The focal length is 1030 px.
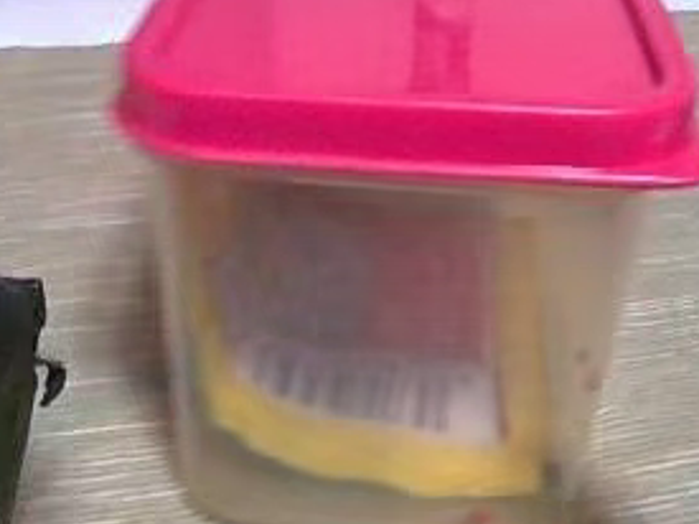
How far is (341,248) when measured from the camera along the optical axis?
107 mm

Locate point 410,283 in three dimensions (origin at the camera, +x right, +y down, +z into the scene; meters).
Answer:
(0.007, 0.002, 0.110)

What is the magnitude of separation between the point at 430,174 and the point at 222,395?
0.039 metres

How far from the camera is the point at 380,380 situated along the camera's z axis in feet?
0.388

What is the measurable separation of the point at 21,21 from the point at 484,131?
22.7 centimetres

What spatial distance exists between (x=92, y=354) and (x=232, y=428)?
42 mm

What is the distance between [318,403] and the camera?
12.1 cm

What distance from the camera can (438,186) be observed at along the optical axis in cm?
10.1

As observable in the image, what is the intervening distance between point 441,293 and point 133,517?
5.1 cm

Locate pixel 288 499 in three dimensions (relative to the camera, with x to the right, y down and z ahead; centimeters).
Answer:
(-0.7, 2.9, 12.8)

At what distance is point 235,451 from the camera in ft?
0.414

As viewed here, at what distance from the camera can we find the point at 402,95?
0.326 ft

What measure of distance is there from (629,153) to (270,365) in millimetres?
46

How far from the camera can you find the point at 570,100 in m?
0.099

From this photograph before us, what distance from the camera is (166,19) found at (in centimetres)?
11.5

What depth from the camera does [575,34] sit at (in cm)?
11.6

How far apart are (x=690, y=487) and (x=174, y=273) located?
0.243 ft

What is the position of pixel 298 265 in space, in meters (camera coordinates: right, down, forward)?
(-0.005, 0.000, 0.109)
